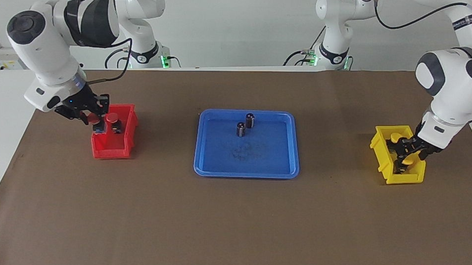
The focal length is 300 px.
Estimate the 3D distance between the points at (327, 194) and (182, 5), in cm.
130.0
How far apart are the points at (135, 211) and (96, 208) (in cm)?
11.7
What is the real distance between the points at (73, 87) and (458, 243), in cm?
109.1
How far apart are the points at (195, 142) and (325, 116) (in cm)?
47.9
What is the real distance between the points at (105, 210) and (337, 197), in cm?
69.8
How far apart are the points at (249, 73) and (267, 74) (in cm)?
7.7
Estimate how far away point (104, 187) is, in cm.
93.4
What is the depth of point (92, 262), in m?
0.811
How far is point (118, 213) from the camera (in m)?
0.890
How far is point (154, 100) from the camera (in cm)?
114.4
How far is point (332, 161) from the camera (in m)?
1.004
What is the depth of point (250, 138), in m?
1.051
